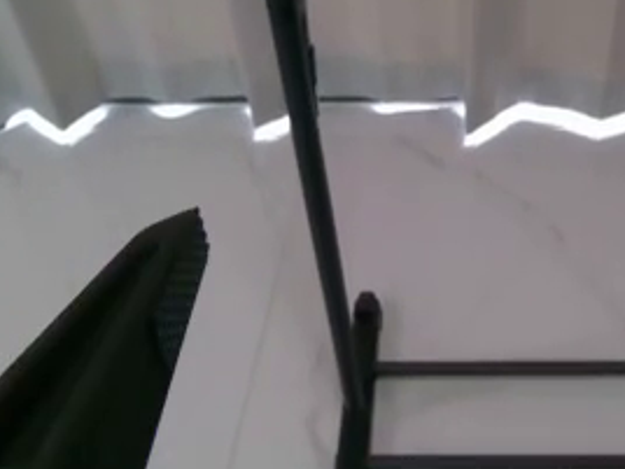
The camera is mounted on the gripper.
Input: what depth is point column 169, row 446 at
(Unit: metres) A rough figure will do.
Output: approximately 0.98 metres
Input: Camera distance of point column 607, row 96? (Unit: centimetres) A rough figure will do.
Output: approximately 134 centimetres
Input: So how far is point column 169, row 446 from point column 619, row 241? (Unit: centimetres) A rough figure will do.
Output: approximately 74 centimetres
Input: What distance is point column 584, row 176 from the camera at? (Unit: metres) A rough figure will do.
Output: approximately 1.27 metres
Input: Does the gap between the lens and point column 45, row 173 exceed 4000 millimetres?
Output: no
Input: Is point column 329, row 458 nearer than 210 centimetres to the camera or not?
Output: yes
